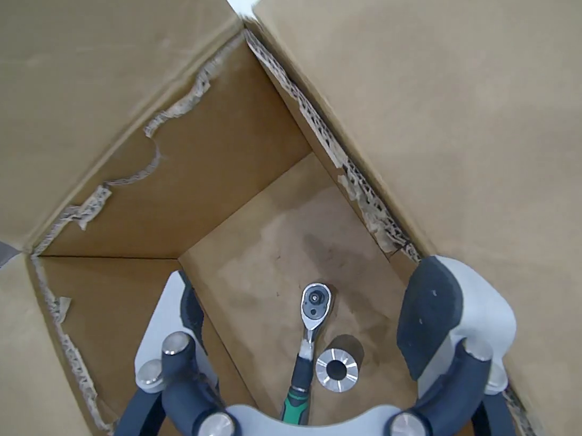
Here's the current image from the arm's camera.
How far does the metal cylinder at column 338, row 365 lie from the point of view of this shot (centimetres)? Around 25.3cm
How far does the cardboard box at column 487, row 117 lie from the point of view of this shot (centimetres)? Around 9.5cm
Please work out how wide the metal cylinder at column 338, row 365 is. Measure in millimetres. Around 54mm
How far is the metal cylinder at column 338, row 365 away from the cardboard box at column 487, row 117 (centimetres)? Around 23.4cm
